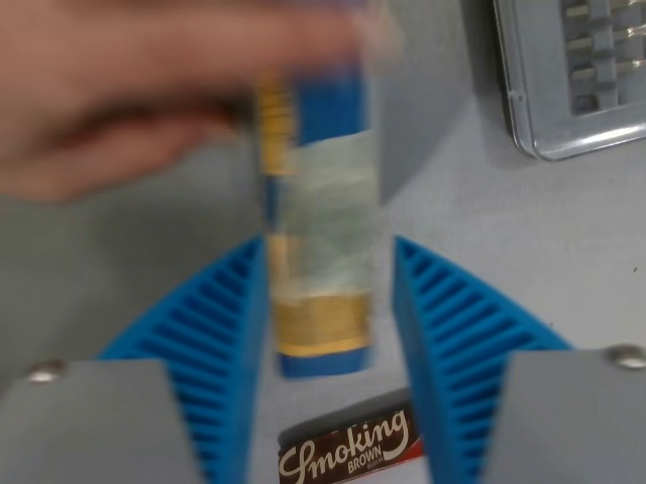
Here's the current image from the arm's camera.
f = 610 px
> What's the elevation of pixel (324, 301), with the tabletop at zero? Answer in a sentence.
Pixel (324, 301) is 71 millimetres above the tabletop.
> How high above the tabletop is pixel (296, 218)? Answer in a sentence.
Pixel (296, 218) is 65 millimetres above the tabletop.
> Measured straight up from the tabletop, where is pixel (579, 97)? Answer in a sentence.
Pixel (579, 97) is 16 millimetres above the tabletop.
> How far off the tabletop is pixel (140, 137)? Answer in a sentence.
Relative to the tabletop, the height of pixel (140, 137) is 53 millimetres.
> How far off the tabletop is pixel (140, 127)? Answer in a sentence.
Pixel (140, 127) is 52 millimetres above the tabletop.
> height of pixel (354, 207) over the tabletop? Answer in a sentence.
Measured up from the tabletop, pixel (354, 207) is at 65 millimetres.
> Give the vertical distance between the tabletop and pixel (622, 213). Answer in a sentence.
Measured up from the tabletop, pixel (622, 213) is at 0 millimetres.
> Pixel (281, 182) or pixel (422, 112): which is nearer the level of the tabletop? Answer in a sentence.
Of pixel (281, 182) and pixel (422, 112), pixel (422, 112) is lower.
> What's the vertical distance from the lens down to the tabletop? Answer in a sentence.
The lens's height over the tabletop is 219 millimetres.
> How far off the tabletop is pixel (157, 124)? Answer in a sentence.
Relative to the tabletop, the height of pixel (157, 124) is 48 millimetres.
